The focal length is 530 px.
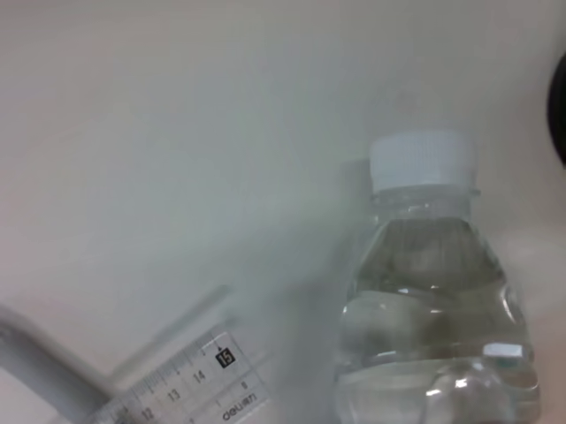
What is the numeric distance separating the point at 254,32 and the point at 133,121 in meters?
0.055

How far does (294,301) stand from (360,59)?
93 mm

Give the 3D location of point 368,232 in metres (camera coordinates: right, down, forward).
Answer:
(0.029, 0.007, 0.195)

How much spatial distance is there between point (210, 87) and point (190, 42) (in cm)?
1.8

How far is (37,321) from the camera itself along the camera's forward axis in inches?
7.19

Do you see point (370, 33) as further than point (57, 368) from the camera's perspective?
Yes

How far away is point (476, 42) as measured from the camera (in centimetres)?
20.5

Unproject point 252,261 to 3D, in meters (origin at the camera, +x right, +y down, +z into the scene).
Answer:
(-0.013, 0.017, 0.191)

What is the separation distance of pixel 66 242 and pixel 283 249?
75 mm

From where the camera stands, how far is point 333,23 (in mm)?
201

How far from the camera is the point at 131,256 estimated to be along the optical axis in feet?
0.614

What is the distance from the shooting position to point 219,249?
0.190m

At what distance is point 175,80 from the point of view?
194mm

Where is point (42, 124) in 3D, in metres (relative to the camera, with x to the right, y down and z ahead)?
(-0.086, -0.031, 0.189)

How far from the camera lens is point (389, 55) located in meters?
0.202

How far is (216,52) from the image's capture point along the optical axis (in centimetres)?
19.6

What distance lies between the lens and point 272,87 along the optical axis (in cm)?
19.7

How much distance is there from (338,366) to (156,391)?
0.062 m
